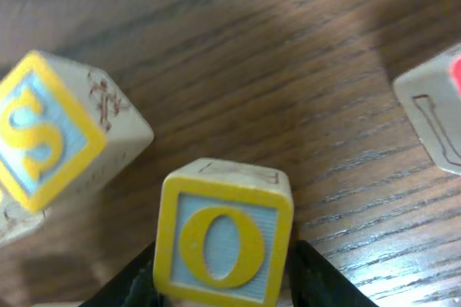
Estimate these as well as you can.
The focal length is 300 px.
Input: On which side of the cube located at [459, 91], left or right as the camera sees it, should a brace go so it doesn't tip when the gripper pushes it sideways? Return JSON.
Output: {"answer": "right"}
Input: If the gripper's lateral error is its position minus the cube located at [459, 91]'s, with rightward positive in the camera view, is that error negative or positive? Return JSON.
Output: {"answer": "negative"}
